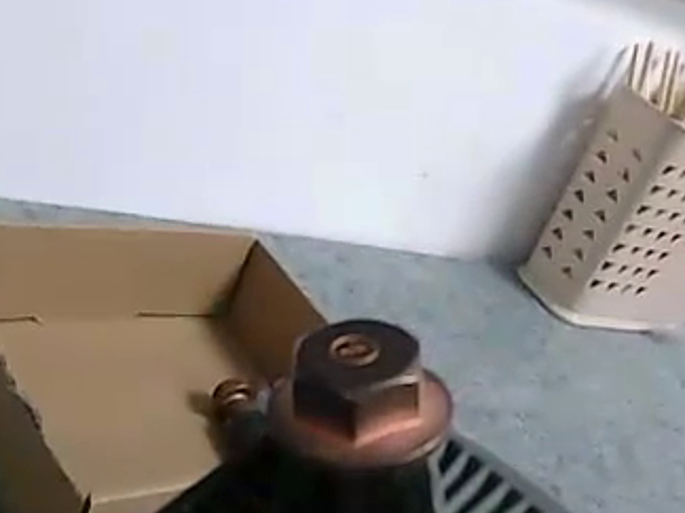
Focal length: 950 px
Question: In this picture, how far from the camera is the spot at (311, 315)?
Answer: 17.4in

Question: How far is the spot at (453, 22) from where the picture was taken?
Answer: 23.3in

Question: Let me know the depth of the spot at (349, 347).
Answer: 4.5in

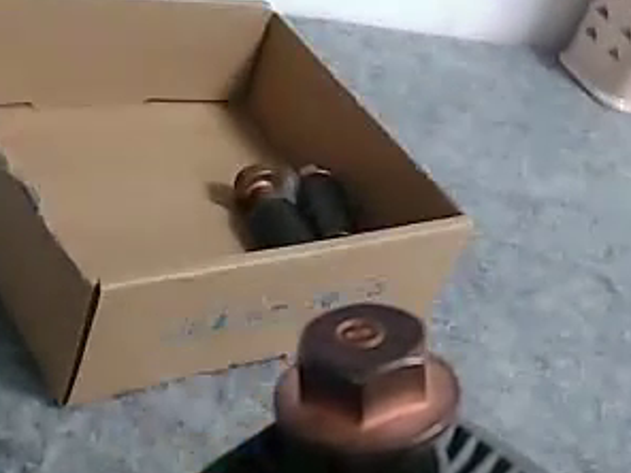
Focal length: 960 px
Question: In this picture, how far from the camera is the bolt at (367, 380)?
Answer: 3.9in

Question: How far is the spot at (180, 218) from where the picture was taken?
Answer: 14.7in

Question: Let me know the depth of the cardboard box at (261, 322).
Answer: 12.0in

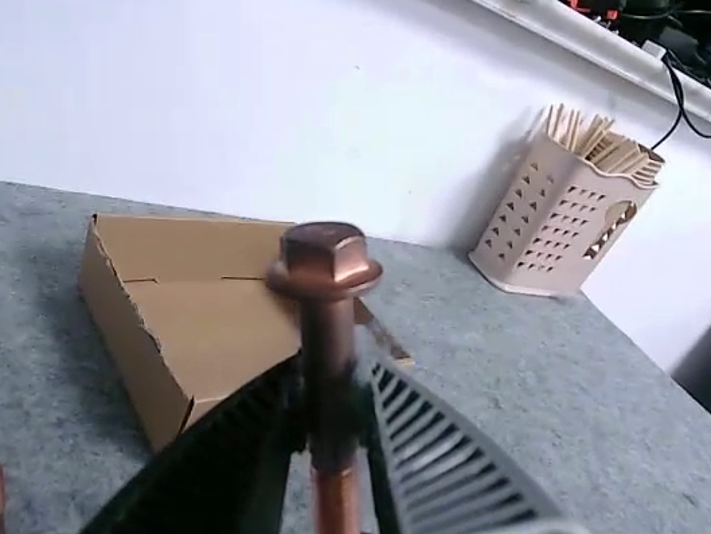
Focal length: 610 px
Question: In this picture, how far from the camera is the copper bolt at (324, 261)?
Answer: 4.2in

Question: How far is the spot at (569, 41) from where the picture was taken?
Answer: 22.7in

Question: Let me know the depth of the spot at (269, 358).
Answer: 15.5in

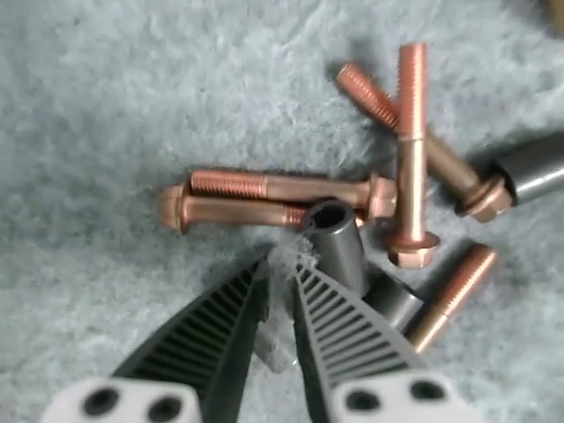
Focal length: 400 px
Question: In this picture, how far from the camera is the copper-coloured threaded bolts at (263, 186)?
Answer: 5.6in

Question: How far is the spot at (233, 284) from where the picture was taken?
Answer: 4.7in

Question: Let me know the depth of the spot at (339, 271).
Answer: 5.4in

